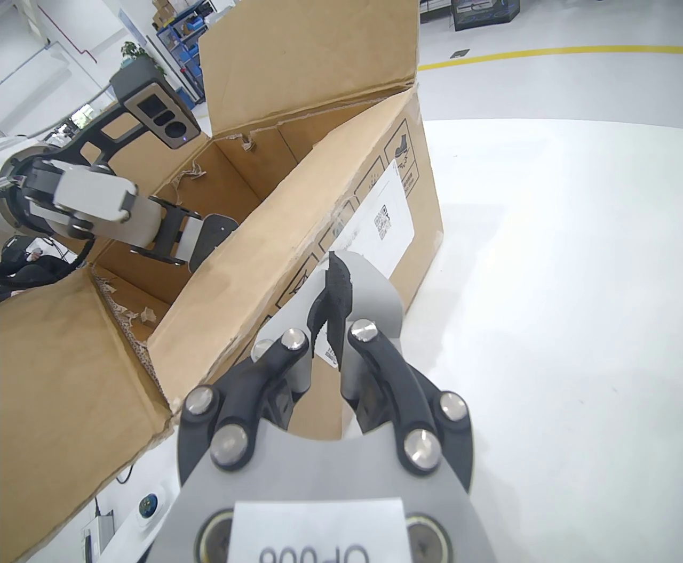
Seen from the camera, the box at pixel [421, 206] lies at a depth of 21.9 centimetres.
Seen from the camera, point [570, 527] lies at a depth of 13.0 centimetres.
Seen from the camera, point [126, 328] lies at a depth of 17.6 centimetres.
Seen from the camera, point [222, 321] lies at a depth of 13.5 centimetres.
Seen from the camera, point [267, 405] lies at a depth of 6.9 centimetres.
Seen from the camera, point [118, 281] lies at a depth of 28.5 centimetres.
